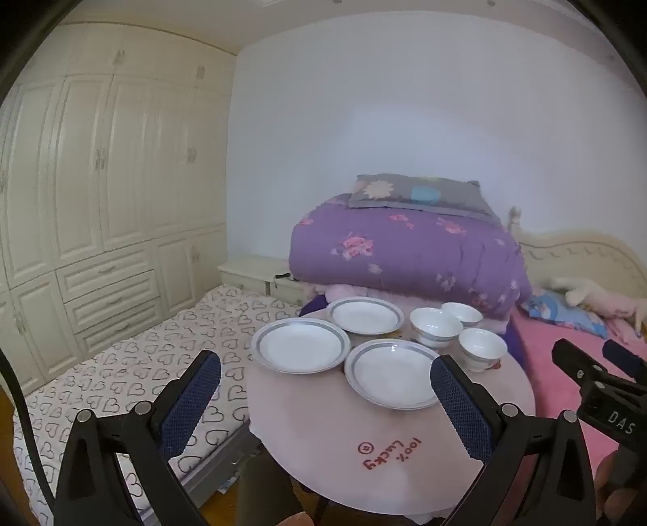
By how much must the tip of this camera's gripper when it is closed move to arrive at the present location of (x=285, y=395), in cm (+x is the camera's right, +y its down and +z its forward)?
(-4.7, 11.5, 19.1)

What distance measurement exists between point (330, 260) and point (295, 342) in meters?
0.479

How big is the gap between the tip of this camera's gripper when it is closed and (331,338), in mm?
330

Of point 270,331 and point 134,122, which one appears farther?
point 134,122

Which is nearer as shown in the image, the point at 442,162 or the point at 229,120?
the point at 442,162

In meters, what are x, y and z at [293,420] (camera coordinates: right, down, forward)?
(-0.033, 0.166, 0.283)

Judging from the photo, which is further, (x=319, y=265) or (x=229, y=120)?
(x=229, y=120)

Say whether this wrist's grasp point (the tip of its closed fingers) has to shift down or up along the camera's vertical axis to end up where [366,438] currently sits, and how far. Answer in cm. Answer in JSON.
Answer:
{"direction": "down", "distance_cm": 14.8}

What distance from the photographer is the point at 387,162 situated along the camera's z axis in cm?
136.2

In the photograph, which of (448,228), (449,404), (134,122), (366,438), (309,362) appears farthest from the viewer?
(134,122)

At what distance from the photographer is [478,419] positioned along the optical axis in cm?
6.5

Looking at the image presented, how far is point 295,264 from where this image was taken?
94.4 centimetres

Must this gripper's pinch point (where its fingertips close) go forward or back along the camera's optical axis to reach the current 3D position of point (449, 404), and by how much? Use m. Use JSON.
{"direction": "back", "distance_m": 0.045}

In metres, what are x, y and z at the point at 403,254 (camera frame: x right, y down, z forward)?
(0.263, -0.091, 0.802)

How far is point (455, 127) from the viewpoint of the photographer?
3.742ft

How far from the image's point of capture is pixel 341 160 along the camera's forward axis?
1.450 m

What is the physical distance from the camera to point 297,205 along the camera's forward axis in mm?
1664

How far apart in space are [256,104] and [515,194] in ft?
5.873

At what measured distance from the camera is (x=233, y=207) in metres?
1.861

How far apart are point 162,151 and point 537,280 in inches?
98.04

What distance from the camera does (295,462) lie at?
225mm

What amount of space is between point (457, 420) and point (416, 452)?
0.229m

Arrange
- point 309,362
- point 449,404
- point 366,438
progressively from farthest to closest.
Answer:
point 309,362, point 366,438, point 449,404

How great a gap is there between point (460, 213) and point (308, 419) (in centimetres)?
85.8

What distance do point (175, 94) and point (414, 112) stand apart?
1.509 metres

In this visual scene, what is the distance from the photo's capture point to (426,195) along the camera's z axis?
916mm

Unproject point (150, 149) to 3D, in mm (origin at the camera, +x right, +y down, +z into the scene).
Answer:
(-1050, -821, 1188)
